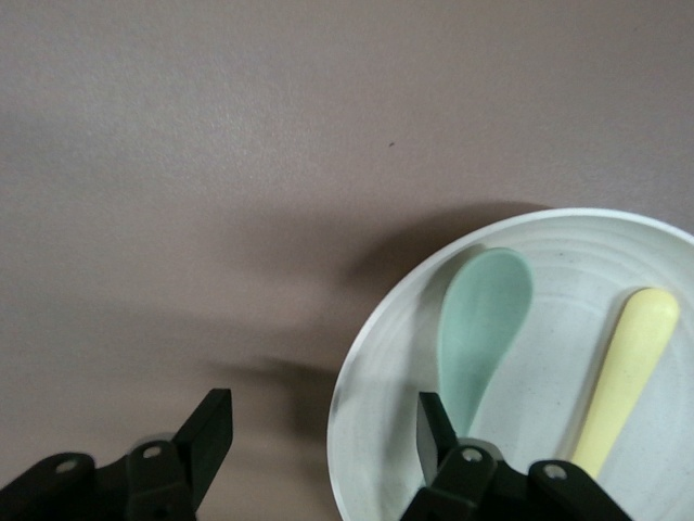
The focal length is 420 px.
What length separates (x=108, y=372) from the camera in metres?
0.190

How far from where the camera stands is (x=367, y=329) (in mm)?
174

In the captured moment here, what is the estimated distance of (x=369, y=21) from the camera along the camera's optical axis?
17.4 cm

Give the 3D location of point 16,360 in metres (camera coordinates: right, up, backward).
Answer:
(-0.150, -0.043, -0.187)

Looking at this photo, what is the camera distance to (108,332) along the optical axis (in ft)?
0.615

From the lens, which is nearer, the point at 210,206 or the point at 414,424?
the point at 210,206

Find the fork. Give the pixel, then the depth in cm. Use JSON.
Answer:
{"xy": [630, 369], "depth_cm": 19.1}

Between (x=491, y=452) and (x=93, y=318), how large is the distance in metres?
0.171

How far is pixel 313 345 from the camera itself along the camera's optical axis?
0.194 m

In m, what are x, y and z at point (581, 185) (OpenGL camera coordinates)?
(0.105, 0.036, -0.189)

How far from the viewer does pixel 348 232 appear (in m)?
0.187

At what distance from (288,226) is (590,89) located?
0.476ft

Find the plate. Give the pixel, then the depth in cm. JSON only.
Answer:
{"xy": [374, 358], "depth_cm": 19.2}

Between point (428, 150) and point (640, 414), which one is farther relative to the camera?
point (640, 414)

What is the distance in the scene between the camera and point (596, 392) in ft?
0.648

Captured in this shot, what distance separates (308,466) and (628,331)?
0.534 feet

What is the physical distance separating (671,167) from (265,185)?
0.604 ft

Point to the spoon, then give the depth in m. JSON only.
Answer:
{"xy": [483, 326], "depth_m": 0.185}

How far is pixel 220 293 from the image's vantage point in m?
0.188
